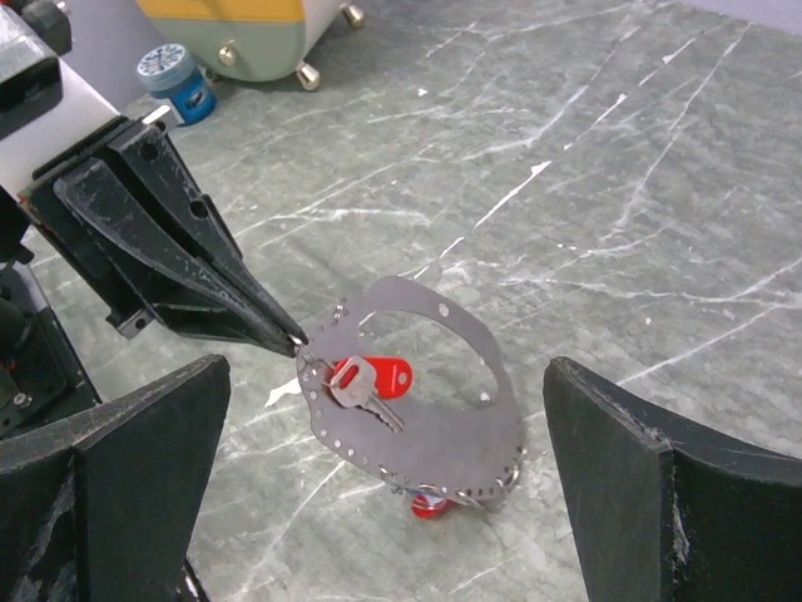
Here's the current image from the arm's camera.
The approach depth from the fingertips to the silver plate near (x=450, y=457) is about 5.2 cm.
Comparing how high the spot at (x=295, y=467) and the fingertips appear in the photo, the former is lower.
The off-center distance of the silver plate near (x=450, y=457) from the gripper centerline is 3.1 cm right.
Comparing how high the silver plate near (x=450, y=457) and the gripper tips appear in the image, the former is lower.
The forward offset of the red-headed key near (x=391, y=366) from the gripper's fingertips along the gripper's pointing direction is 7.8 cm.
